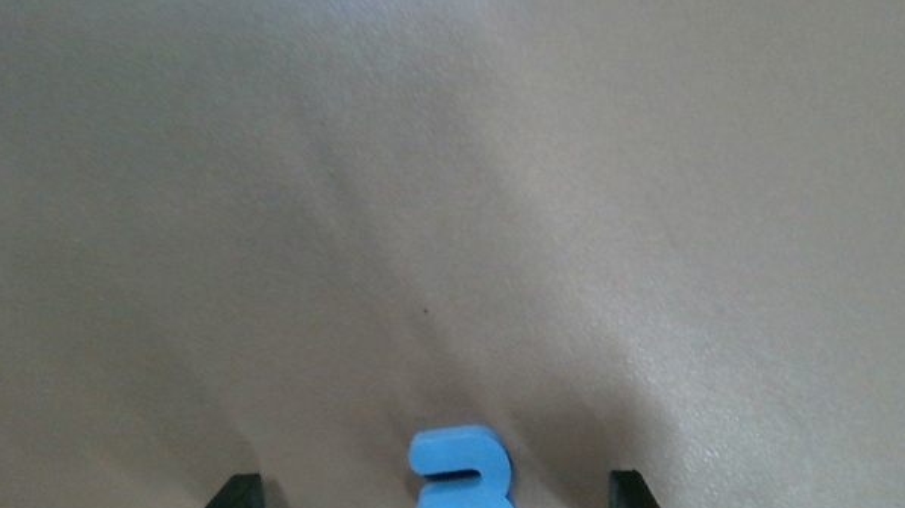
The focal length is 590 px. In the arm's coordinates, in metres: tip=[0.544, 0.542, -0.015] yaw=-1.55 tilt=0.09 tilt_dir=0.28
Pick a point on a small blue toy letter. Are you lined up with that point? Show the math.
Small blue toy letter: pixel (464, 505)
Spot straight below the gripper: (437, 479)
Error right in the picture ~ 0.008 m
Error up in the picture ~ 0.002 m
Picture right, in the arm's axes = (cos(yaw), sin(yaw)) = (cos(-1.55), sin(-1.55)) = (0.021, -1.000)
Picture up, in the arm's axes = (-sin(yaw), cos(yaw)) = (1.000, 0.021)
Move = error right * picture right + error up * picture up = 0.008 * (0.021, -1.000) + 0.002 * (1.000, 0.021) = (0.002, -0.008) m
Goal = tip + move = (0.544, 0.542) + (0.002, -0.008) = (0.546, 0.534) m
Distance to move = sqrt(0.002**2 + (-0.008)**2) = 0.008 m
Lined up (within 0.02 m)? 0.008 < 0.02, so yes
